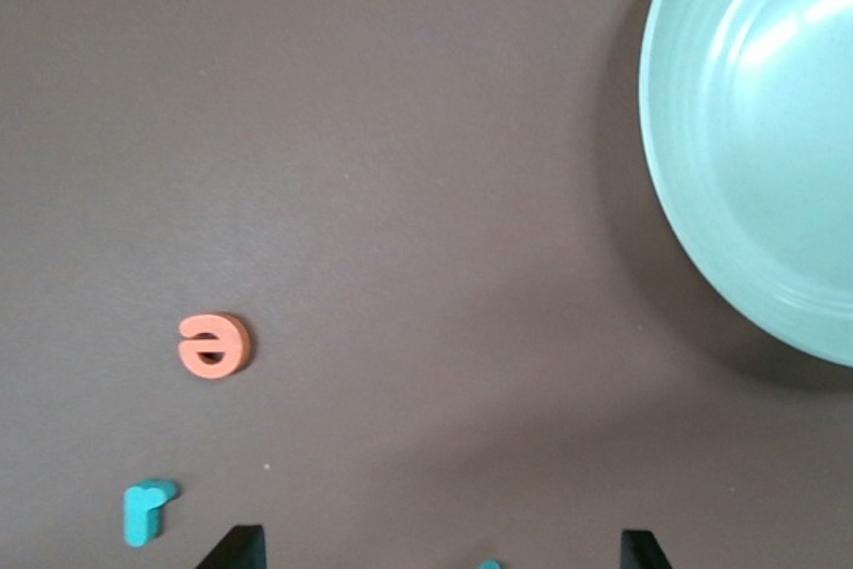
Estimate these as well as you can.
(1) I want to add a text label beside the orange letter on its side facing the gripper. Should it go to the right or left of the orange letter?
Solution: right
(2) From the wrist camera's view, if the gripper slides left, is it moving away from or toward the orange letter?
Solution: toward
